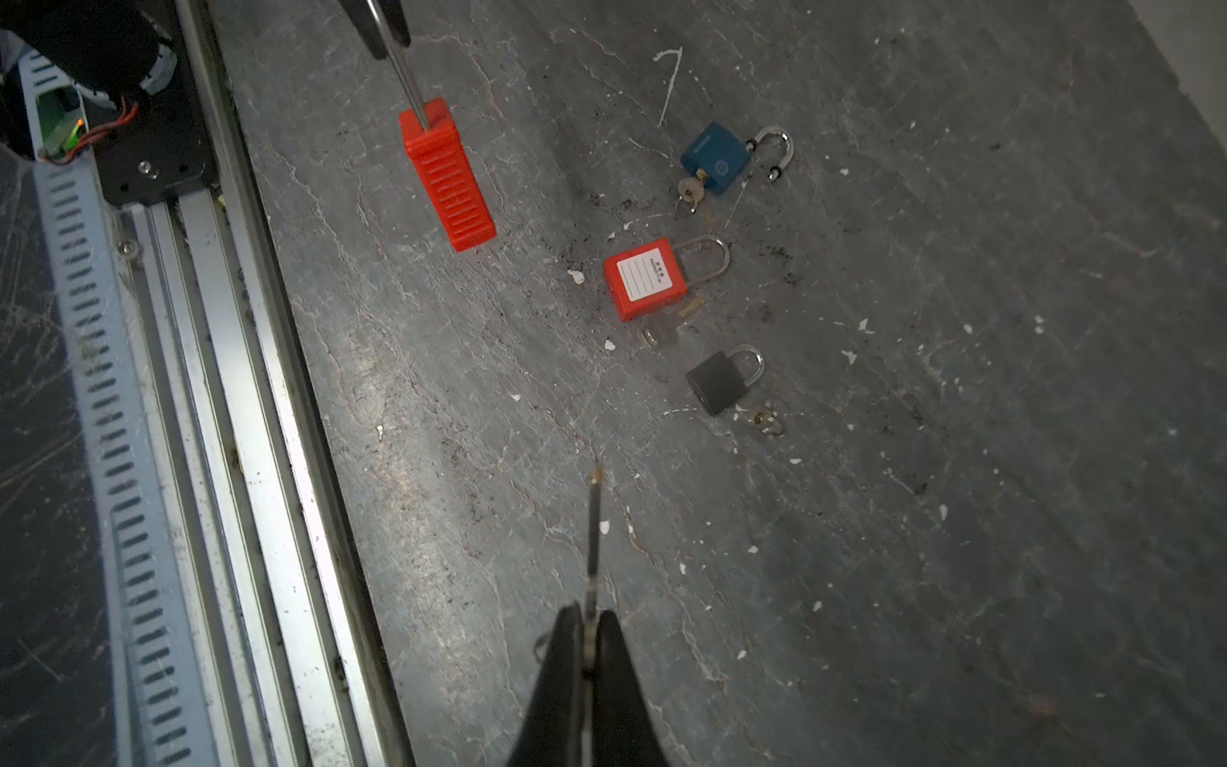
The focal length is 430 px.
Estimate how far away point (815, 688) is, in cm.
26.7
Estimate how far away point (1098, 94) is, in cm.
34.2
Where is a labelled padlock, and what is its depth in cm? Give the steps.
Position in the image: (645, 280)
Edges: (657, 240), (680, 299)
Apparent span = √((680 − 657)² + (299 − 240)²) = 63 px
True span ≈ 4.1 cm
Depth = focal length × true span / apparent span = 430 × 4.1 / 63 = 28.0 cm
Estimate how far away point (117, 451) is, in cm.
27.5
